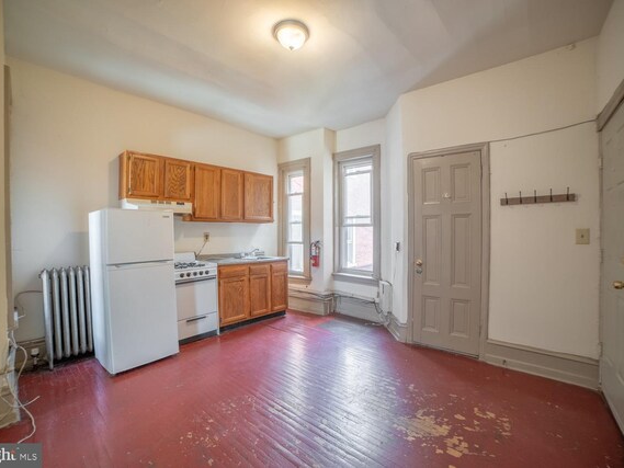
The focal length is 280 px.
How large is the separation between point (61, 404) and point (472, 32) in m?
4.50

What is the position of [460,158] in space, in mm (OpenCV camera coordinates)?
(1602, -814, 2962)

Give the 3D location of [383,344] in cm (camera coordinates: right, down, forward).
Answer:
(87, 134, 333)

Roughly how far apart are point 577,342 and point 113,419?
3.82 meters

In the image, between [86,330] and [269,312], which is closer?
[86,330]

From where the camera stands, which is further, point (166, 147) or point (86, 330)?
point (166, 147)

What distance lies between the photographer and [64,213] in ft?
9.97

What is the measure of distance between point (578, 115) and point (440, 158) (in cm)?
115

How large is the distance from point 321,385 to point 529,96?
3311 millimetres

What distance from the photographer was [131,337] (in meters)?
2.76

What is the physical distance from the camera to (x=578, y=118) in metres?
2.38

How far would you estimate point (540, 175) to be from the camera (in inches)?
101

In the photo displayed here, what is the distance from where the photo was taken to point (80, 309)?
292 centimetres

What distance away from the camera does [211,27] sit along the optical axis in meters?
2.28

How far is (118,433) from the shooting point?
6.25 feet

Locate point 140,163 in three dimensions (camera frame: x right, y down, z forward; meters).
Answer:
(-2.00, -0.82, 3.30)

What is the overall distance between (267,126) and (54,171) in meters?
2.78

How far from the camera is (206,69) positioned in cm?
290

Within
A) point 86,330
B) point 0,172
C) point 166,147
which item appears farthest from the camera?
point 166,147

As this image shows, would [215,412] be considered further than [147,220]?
No

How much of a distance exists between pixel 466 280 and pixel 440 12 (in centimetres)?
244

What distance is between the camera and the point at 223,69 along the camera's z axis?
2.90m

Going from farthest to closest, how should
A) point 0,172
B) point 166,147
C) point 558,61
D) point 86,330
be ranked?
1. point 166,147
2. point 86,330
3. point 558,61
4. point 0,172
